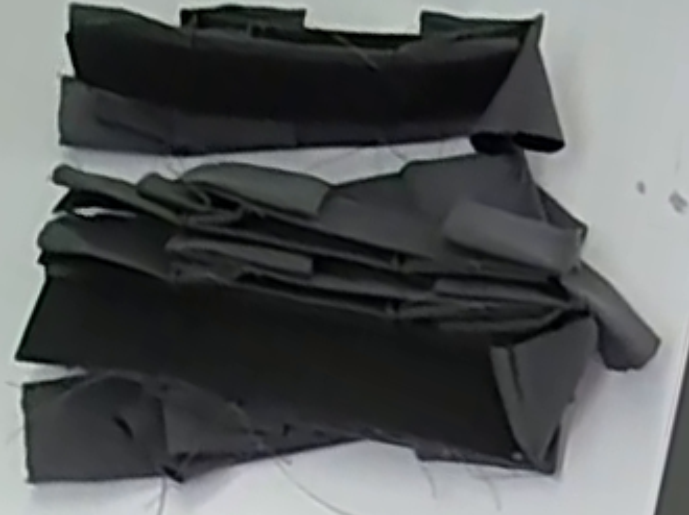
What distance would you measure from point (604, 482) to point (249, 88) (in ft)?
0.707

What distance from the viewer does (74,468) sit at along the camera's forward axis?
1.418 feet

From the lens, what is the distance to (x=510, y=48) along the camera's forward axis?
506 millimetres

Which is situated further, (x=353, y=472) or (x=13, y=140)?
(x=13, y=140)

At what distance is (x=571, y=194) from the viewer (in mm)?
514

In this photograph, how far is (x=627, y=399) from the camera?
0.465 metres

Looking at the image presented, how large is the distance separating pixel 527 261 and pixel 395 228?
5.0cm

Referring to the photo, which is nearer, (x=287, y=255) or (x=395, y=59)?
(x=287, y=255)

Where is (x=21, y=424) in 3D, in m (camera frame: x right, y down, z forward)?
(-0.115, 0.060, 0.440)

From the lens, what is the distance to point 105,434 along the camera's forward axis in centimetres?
43.8

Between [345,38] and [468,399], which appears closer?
[468,399]

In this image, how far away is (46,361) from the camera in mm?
451

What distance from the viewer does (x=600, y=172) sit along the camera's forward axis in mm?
529

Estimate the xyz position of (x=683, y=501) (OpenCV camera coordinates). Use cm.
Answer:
(34.3, 24.7, 125.4)

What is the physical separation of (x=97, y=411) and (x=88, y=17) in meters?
0.170

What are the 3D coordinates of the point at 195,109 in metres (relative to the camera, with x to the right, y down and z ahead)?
(-0.065, -0.064, 0.533)

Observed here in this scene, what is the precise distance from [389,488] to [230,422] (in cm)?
6.1

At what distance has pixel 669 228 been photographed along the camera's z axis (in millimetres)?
517

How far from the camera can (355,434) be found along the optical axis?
0.441 meters

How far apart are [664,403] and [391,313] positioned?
4.41 inches

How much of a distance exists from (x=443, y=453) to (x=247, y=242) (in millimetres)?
103
